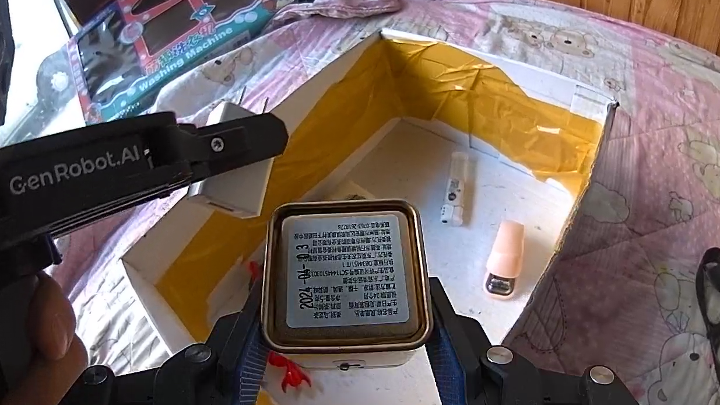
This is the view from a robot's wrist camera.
Dragging a cursor across the photo from the left edge to the right edge, which would it pass first, the white tube or the charger?

the charger

If a depth cutoff kept only the closer of the charger and the white tube, would the charger be kept?

yes

If the white tube were mistakenly moved to exactly where the charger is, would it shift to the right or left?

left

